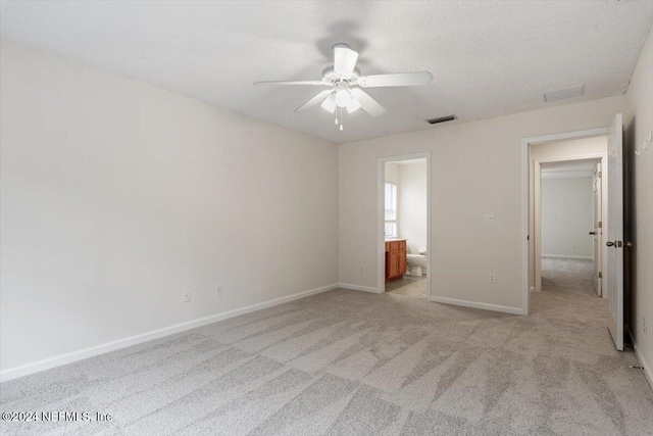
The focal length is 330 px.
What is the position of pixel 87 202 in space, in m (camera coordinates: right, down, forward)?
(-2.01, -0.13, 2.76)

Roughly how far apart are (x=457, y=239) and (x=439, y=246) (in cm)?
27

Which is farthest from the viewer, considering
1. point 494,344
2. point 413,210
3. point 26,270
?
point 413,210

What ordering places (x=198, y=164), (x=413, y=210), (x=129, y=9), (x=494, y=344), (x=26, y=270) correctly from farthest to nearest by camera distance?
(x=413, y=210), (x=198, y=164), (x=494, y=344), (x=26, y=270), (x=129, y=9)

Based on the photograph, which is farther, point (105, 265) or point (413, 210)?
point (413, 210)

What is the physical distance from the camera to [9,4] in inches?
79.3

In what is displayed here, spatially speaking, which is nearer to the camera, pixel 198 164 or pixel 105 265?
pixel 105 265

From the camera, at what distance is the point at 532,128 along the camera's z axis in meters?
3.89

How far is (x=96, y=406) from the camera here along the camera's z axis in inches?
79.7

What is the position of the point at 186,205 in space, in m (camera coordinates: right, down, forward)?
(-1.48, -0.13, 3.48)

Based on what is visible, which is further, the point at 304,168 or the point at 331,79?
the point at 304,168

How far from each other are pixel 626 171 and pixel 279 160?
3.83 meters

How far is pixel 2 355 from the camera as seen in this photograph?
7.64 feet

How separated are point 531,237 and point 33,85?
612 centimetres

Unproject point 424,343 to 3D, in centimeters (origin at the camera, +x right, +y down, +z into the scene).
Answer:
(90, 115, 301)

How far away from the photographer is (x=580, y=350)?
2826 mm

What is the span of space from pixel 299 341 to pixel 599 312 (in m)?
3.69

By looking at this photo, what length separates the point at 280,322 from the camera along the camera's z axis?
3.66 metres

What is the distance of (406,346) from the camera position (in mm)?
2930

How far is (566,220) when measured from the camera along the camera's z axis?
31.6 ft

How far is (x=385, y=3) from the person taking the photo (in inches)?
77.7

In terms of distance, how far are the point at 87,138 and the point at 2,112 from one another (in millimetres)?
521

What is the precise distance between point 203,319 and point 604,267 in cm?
558
